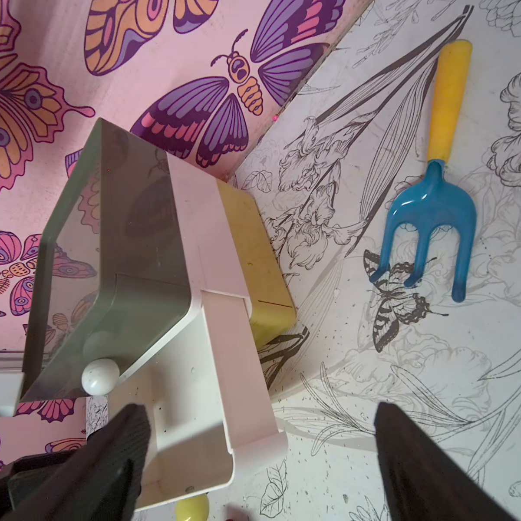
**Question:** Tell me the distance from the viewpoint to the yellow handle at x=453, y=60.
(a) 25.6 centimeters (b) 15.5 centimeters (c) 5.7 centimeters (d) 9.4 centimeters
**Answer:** (a) 25.6 centimeters

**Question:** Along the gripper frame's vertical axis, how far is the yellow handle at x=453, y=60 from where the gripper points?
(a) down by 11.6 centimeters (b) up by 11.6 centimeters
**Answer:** (b) up by 11.6 centimeters

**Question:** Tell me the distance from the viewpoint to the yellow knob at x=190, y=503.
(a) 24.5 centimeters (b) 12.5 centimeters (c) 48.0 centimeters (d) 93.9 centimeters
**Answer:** (a) 24.5 centimeters

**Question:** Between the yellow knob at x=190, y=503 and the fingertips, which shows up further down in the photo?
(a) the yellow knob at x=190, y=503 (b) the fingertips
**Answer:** (a) the yellow knob at x=190, y=503

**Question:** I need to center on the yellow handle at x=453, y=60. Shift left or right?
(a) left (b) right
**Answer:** (b) right

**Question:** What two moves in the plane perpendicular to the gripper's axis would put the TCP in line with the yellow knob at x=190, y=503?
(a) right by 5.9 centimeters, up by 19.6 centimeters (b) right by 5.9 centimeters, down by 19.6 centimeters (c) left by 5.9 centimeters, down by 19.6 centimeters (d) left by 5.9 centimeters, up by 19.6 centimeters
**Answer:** (c) left by 5.9 centimeters, down by 19.6 centimeters

